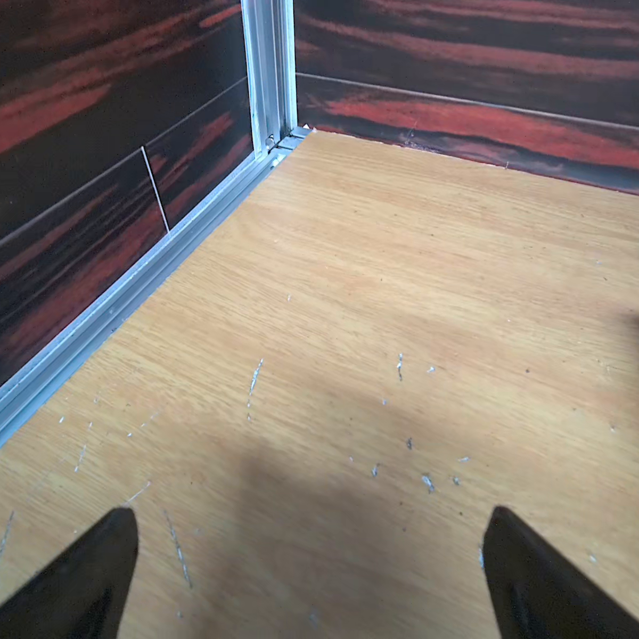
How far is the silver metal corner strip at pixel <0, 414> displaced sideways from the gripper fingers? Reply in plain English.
Around 208mm left.
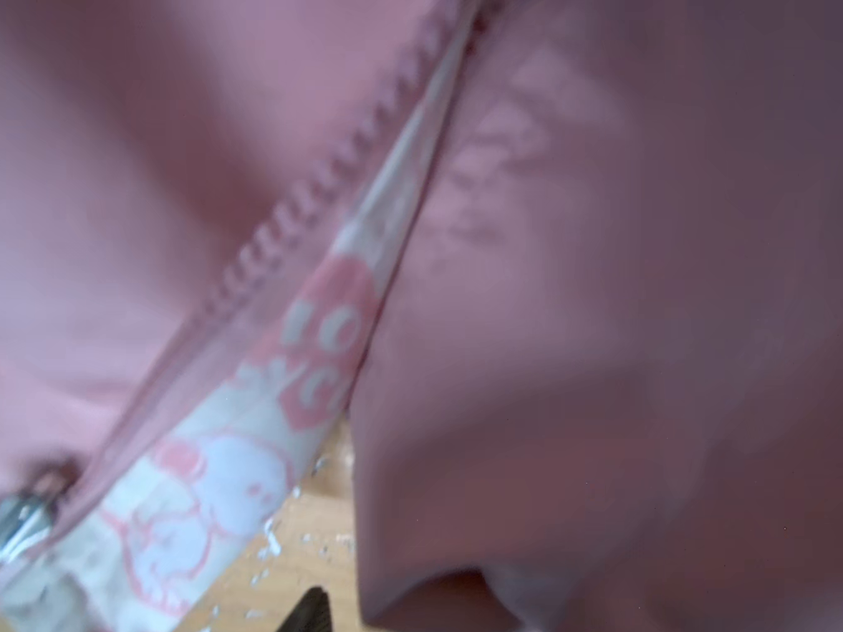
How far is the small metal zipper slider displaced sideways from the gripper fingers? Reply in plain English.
Around 93mm left.
